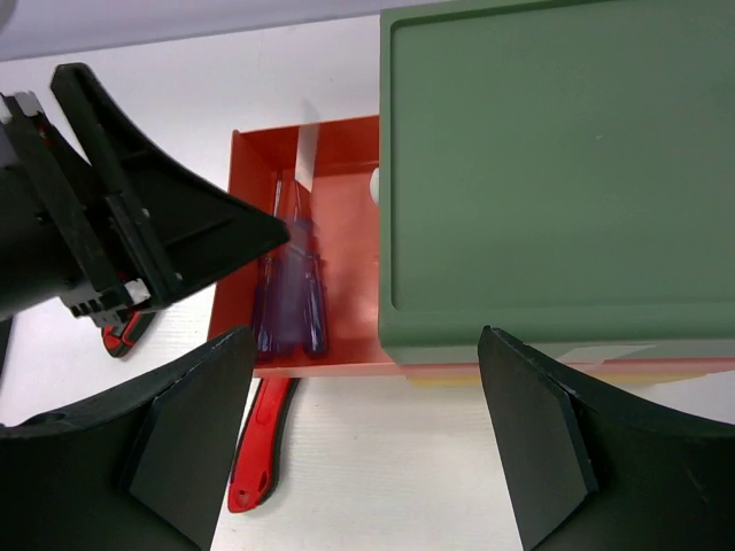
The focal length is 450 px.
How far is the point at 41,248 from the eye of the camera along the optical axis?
0.172 meters

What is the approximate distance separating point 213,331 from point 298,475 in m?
0.163

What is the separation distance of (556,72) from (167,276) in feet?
0.661

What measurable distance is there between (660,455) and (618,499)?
0.014 metres

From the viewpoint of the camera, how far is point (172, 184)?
0.204 m

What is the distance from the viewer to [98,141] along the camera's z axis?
0.565ft

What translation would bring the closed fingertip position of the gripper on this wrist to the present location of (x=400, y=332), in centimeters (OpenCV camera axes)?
(1.5, 0.4, 4.1)

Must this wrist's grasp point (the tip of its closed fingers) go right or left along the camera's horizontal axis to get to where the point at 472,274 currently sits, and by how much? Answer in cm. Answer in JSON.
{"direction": "right", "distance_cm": 4.6}

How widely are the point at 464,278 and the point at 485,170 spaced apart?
0.053 metres

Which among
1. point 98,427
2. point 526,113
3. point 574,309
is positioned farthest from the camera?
point 526,113

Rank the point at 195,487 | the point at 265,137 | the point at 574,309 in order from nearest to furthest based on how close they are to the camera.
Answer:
1. the point at 195,487
2. the point at 574,309
3. the point at 265,137

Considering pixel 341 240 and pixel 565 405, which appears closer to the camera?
pixel 565 405

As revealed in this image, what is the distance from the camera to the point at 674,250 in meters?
0.180

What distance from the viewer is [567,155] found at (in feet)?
0.661

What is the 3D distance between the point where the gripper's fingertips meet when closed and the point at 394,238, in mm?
67

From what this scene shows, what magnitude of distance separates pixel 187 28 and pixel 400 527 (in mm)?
626

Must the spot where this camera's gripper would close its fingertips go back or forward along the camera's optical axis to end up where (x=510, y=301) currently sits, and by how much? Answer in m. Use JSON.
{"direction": "forward", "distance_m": 0.036}

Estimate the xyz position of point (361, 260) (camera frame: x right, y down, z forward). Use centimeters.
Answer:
(-0.2, -1.1, 35.6)

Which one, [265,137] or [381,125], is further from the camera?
[265,137]

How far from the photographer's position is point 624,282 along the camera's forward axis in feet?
0.588

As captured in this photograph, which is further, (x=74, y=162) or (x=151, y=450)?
(x=74, y=162)

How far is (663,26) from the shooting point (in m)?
0.214

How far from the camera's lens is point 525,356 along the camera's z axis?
0.110m

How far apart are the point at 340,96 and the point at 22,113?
378 millimetres

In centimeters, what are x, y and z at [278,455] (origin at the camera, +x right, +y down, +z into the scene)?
(-7.3, 15.5, 38.5)

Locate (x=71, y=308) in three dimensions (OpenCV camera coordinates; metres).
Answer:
(-0.143, 0.017, 0.219)

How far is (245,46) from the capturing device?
0.550m
